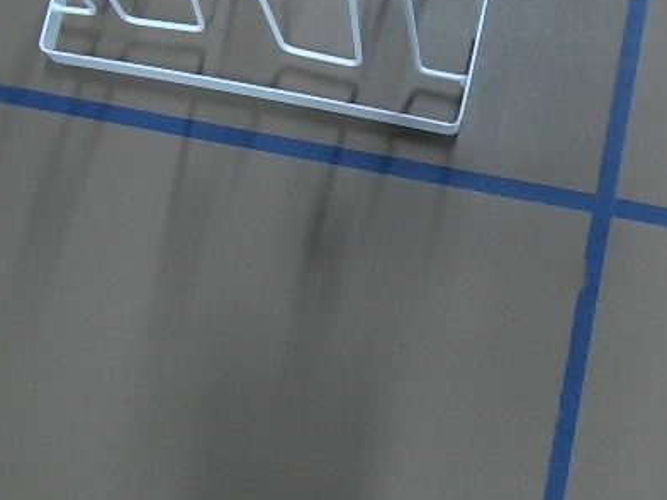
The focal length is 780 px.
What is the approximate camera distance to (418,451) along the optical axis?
1.270ft

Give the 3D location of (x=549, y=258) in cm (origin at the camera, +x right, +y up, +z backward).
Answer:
(11.0, -0.4, -39.7)

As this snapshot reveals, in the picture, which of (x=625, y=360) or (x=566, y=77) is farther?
(x=566, y=77)

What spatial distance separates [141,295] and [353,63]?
165 mm

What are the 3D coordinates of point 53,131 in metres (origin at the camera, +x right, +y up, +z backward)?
(-0.151, 0.064, -0.431)

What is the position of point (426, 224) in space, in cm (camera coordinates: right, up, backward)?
(4.8, 1.3, -40.5)

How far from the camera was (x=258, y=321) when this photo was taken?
1.328ft

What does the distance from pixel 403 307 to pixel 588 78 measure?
15.6 cm

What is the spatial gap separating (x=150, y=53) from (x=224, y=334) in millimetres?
159

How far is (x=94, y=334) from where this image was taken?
41.1 cm

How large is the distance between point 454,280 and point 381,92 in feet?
0.353

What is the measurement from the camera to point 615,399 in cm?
38.3

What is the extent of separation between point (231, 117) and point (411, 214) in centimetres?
11.0

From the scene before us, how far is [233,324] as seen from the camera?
0.406m

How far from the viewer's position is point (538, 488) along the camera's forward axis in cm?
37.9

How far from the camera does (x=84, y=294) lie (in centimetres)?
41.5

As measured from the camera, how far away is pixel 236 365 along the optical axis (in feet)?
1.319

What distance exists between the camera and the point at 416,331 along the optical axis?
0.397 meters

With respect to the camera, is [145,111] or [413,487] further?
[145,111]

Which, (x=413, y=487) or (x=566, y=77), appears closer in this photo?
(x=413, y=487)

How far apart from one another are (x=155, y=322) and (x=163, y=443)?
0.200 ft
